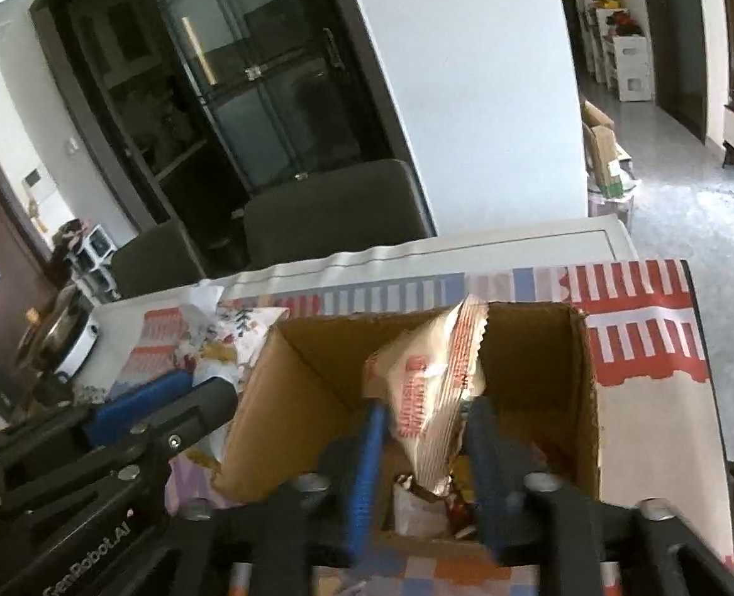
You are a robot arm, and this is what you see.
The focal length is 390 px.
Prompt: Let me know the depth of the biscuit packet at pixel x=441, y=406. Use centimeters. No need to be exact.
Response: approx. 10 cm

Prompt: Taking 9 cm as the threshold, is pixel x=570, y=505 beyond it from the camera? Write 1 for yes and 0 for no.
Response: 0

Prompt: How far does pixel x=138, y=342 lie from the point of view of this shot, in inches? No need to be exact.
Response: approx. 29 in

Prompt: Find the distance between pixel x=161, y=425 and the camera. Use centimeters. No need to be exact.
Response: approx. 11 cm

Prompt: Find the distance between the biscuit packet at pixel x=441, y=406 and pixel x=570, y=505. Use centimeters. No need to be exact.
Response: approx. 5 cm

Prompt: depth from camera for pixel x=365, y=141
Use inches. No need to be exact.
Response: approx. 55 in

